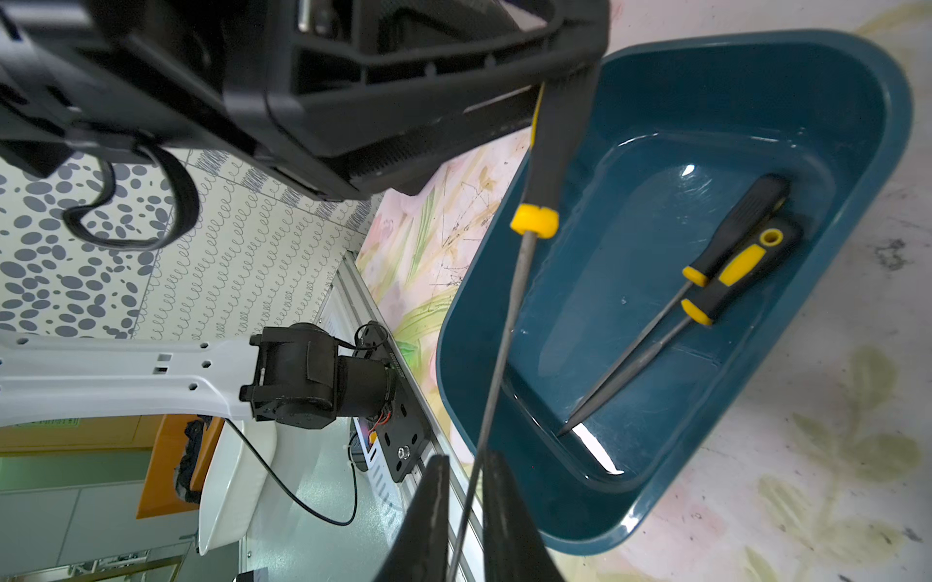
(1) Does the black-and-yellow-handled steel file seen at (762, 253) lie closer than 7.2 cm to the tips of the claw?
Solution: no
